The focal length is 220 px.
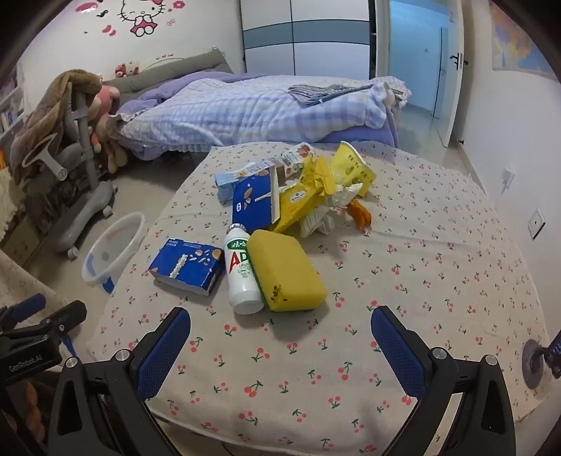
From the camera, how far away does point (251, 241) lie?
0.225m

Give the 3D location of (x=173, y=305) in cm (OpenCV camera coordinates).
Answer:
(-13.0, 7.0, 22.8)

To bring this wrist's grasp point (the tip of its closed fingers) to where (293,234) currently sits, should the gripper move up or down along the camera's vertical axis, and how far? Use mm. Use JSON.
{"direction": "up", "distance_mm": 53}

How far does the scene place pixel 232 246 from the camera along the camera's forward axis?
0.240 metres

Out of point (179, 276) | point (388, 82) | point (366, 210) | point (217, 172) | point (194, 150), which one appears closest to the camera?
point (179, 276)

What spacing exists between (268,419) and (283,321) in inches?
4.01

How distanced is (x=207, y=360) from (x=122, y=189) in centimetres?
145.0

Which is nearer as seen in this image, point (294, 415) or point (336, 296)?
point (294, 415)

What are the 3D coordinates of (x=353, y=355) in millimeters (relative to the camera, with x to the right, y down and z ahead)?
(69, 105, 183)

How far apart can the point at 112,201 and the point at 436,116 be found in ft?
14.411

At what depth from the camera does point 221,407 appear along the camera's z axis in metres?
0.151

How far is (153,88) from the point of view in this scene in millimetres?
1147

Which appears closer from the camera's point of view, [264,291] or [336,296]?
[264,291]

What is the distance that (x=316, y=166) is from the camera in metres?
0.260

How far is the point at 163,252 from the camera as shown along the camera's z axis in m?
0.255

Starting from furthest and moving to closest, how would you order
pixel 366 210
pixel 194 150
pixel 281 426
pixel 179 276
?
pixel 194 150 → pixel 366 210 → pixel 179 276 → pixel 281 426

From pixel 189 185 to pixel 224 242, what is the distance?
26.1 cm

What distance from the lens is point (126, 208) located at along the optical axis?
0.958m

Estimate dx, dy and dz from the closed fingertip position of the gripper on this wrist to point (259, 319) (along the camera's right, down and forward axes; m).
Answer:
(-0.025, 0.039, 0.088)

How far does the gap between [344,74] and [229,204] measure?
7.673 ft

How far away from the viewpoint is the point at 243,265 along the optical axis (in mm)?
222

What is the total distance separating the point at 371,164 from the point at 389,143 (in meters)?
0.119

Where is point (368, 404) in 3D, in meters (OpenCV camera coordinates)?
(0.078, 0.143, 0.146)

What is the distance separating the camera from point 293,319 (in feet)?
0.707

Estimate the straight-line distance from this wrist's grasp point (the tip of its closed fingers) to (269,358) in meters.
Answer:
0.092

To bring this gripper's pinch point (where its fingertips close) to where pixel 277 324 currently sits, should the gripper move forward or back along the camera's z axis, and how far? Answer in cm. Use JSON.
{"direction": "forward", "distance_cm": 8.3}

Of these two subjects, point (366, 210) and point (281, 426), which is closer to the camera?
point (281, 426)
